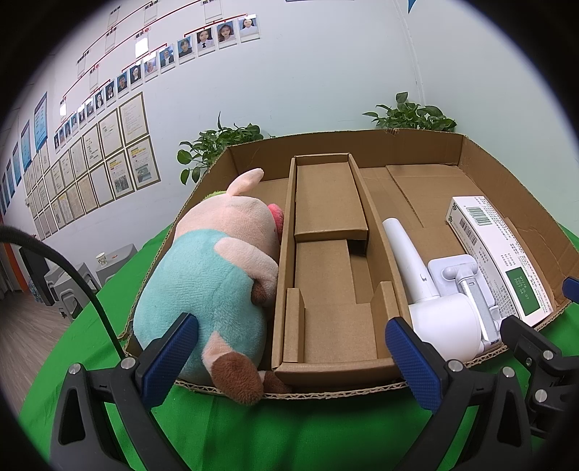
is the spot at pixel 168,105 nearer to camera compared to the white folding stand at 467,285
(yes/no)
No.

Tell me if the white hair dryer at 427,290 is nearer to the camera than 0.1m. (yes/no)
No.

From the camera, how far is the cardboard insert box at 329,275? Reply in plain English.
The estimated depth of the cardboard insert box at 329,275 from the camera is 17.7cm.

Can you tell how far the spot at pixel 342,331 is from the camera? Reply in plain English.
Measured from the camera, the spot at pixel 342,331 is 14.1cm away.

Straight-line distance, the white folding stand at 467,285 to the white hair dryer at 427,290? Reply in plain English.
The Euclidean distance from the white folding stand at 467,285 to the white hair dryer at 427,290 measures 5.7cm.

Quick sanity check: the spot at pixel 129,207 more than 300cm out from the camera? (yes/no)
No.

